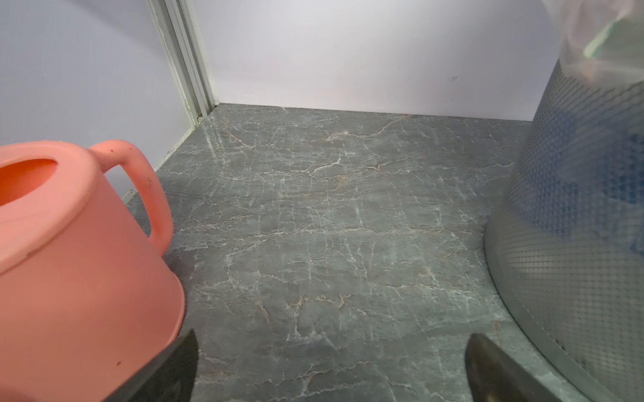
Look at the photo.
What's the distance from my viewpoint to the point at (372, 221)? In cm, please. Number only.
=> 26.1
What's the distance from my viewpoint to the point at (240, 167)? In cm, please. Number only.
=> 32.6
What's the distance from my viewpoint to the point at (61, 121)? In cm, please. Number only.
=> 26.7
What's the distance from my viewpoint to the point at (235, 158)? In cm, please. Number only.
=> 33.8
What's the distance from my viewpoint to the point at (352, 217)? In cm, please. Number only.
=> 26.5
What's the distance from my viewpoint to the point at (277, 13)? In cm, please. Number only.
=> 37.0
